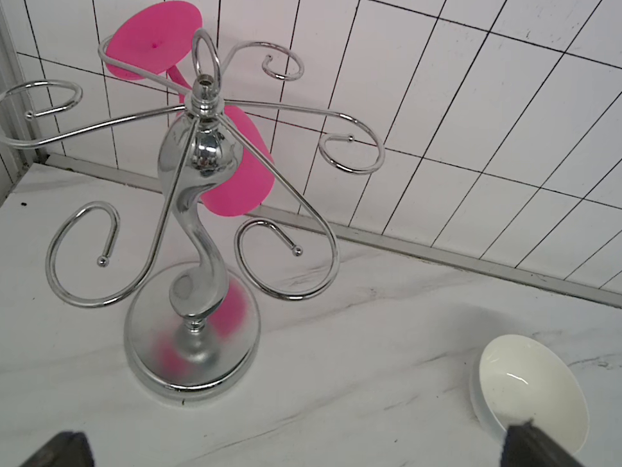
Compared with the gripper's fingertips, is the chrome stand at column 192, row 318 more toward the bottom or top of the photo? The chrome stand at column 192, row 318 is closer to the top edge than the gripper's fingertips.
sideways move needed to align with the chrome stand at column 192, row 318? Around 0.085 m to the left.
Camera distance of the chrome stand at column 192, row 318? I'd say 0.422 m.
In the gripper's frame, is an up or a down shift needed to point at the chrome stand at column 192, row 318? Shift down.
